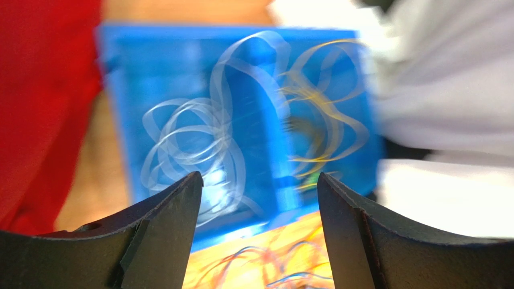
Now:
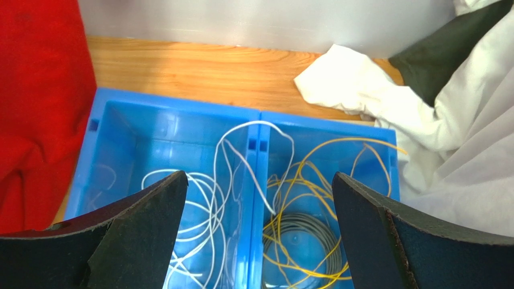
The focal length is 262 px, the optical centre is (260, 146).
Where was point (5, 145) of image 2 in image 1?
[49, 99]
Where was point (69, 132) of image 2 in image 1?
[89, 80]
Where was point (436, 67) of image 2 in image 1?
out of view
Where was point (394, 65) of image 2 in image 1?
out of view
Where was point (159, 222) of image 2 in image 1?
on the gripper
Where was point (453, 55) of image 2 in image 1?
out of view
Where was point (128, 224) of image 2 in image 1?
on the gripper
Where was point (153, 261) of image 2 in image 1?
on the gripper
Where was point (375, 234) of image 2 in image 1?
on the gripper
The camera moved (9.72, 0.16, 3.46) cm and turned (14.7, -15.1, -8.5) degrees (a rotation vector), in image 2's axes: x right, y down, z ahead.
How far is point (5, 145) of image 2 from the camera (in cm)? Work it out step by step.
In image 1: (49, 99)
Lens distortion: small
Without the rotation = (49, 99) rotated by (-14.7, 15.1, 8.5) degrees = (151, 148)
Parallax in x = 151 - 5 = 146 px
Pixels from centre = 151 - 260 = -109 px
Depth = (focal length * move right - pixels from centre * move ahead) / parallax = (262 * 9.72 - (-109) * 3.46) / 146 = (2546.64 - (-377.14)) / 146 = 2923.78 / 146 = 20.0 cm
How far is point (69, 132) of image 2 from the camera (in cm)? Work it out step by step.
In image 1: (89, 80)
Lens distortion: small
Without the rotation = (89, 80) rotated by (-14.7, 15.1, 8.5) degrees = (184, 136)
Parallax in x = 184 - 69 = 115 px
Pixels from centre = 184 - 260 = -76 px
Depth = (focal length * move right - pixels from centre * move ahead) / parallax = (262 * 9.72 - (-76) * 3.46) / 115 = (2546.64 - (-262.96)) / 115 = 2809.6 / 115 = 24.4 cm
